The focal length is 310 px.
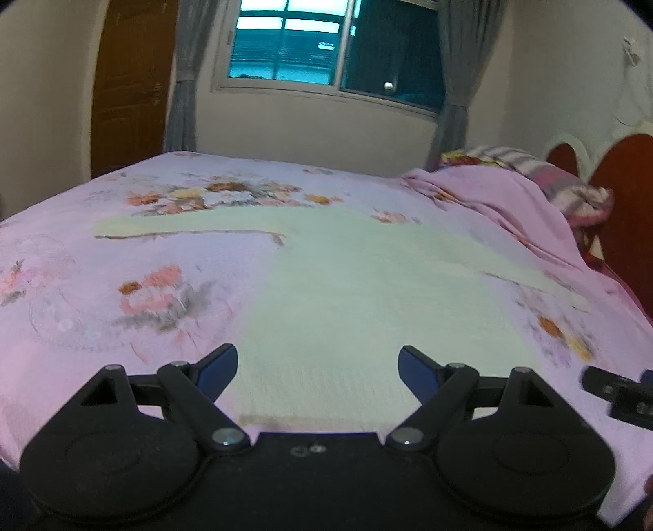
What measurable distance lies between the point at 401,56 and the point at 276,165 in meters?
1.370

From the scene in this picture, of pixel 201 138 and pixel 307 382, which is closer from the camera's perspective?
pixel 307 382

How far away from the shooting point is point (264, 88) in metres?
1.778

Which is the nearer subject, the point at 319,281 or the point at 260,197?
the point at 319,281

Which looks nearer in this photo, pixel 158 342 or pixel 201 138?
pixel 158 342

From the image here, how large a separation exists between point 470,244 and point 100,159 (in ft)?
8.941

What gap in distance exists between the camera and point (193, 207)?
632 millimetres

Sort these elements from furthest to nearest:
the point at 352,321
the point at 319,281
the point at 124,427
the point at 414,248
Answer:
the point at 414,248 → the point at 319,281 → the point at 352,321 → the point at 124,427

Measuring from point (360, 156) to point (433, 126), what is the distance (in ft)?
1.850

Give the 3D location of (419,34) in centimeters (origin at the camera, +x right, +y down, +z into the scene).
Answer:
(69.9, -170.2, 154.0)

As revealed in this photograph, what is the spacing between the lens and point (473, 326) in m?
0.381

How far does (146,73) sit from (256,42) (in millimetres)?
876

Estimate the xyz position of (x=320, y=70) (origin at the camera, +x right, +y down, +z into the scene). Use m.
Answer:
(0.001, -1.426, 1.750)

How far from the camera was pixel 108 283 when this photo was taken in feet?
1.118

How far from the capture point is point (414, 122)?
1801 millimetres

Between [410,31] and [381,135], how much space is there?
2.822ft

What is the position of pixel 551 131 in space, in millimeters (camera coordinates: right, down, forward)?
(1255, -786, 1144)

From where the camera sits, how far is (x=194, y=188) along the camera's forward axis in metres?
0.761

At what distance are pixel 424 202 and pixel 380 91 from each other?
4.226 feet

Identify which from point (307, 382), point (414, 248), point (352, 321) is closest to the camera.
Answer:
point (307, 382)

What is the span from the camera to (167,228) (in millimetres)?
515

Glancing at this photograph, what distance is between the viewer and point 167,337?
11.15 inches

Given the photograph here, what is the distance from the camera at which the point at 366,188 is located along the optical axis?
103.4 centimetres
